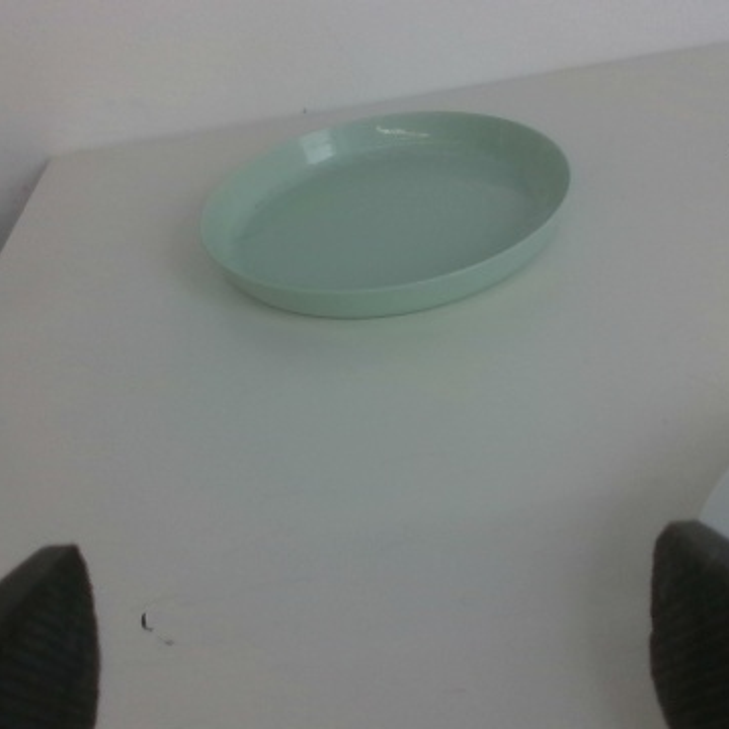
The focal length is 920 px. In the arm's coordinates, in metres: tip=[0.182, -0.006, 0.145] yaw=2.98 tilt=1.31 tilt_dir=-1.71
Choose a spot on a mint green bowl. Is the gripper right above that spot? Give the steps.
Mint green bowl: at (395, 209)
Where the gripper would land: below the picture
Offset right in the picture: about 0.009 m
Offset up in the picture: about 0.375 m
Picture right, in the arm's axes = (cos(yaw), sin(yaw)) = (cos(2.98), sin(2.98)) = (-0.987, 0.161)
Picture up, in the arm's axes = (-sin(yaw), cos(yaw)) = (-0.161, -0.987)
Move = offset right * picture right + offset up * picture up = 0.009 * (-0.987, 0.161) + 0.375 * (-0.161, -0.987) = (-0.069, -0.369) m
Goal = tip + move = (0.182, -0.006) + (-0.069, -0.369) = (0.113, -0.375) m
Length of the move = sqrt((-0.069)^2 + (-0.369)^2) = 0.375 m
Lined up (within 0.02 m)? 0.375 >= 0.02, so no
